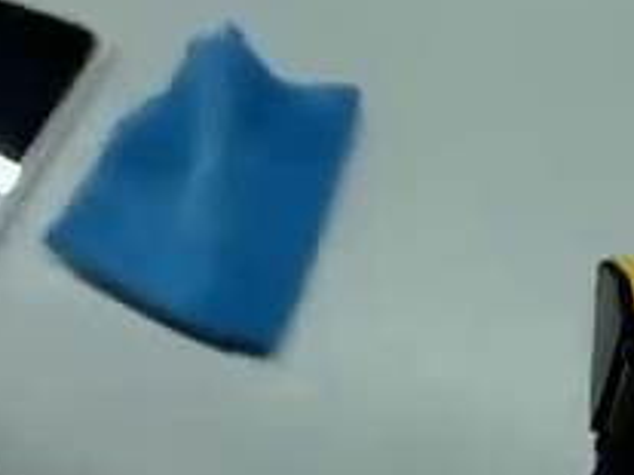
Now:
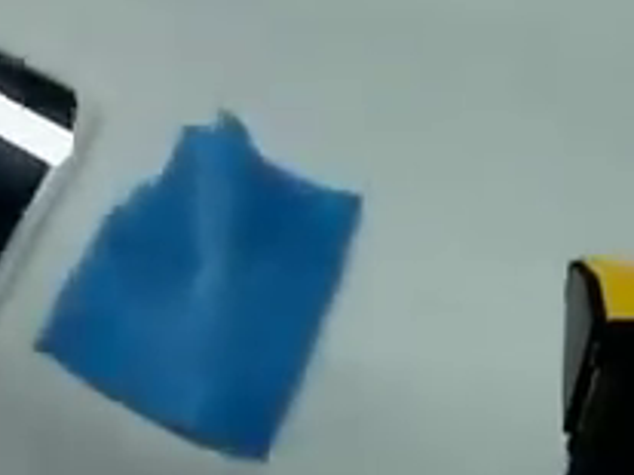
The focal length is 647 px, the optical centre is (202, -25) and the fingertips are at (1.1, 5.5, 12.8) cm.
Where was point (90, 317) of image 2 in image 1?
[96, 215]
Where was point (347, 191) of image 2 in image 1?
[345, 85]
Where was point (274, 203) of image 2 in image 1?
[273, 99]
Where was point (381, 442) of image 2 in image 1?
[396, 330]
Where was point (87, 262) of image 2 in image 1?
[95, 166]
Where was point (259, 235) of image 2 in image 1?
[258, 128]
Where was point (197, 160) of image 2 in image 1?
[198, 66]
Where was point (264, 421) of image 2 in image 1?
[269, 309]
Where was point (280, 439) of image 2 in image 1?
[286, 327]
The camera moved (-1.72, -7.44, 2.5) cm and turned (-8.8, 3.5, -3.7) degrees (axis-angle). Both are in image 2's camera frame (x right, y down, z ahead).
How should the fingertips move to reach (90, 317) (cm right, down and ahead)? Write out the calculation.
Same point in image 1: (96, 215)
Lens distortion: too large to triangulate
Depth: about 21.2 cm
Right of the camera: about -4.1 cm
Down from the camera: about 12.6 cm
Offset = (right, down, depth) - fingertips = (-4.1, 12.6, 21.2) - (1.1, 5.5, 12.8) = (-5.2, 7.1, 8.4) cm
Would closing now pinch that exact spot? no
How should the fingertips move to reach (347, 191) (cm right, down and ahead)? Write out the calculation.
Same point in image 1: (345, 85)
Lens distortion: significant, but it mostly cancels in the depth
Corrected for the turn = (345, 85) rotated by (8.8, -3.5, 3.7) degrees = (298, -9)
Parallax in y = -9 - 191 = -200 px
Pixels from centre = -9 - (-25) = 16 px
Depth = (focal length * move down - pixels from centre * move ahead) / parallax = (647 * (-7.44) - 16 * 2.5) / (-200) = (-4813.68 - 40) / (-200) = -4853.68 / (-200) = 24.3 cm
Right of the camera: about 5.7 cm
Down from the camera: about 8.6 cm
Offset = (right, down, depth) - fingertips = (5.7, 8.6, 24.3) - (1.1, 5.5, 12.8) = (4.6, 3.1, 11.5) cm
Would closing now pinch that exact spot? no
